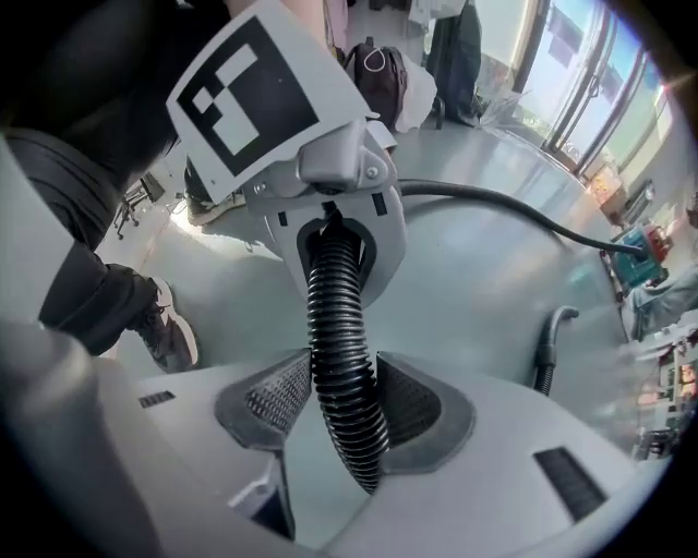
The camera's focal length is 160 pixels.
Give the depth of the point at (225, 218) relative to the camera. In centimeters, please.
About 44.6 centimeters.

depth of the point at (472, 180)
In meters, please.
About 0.508 meters.

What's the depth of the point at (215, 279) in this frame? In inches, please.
About 14.3 inches.

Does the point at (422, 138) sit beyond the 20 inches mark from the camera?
Yes.

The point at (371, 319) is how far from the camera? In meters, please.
About 0.322 meters.

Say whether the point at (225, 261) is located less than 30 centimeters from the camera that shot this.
No.

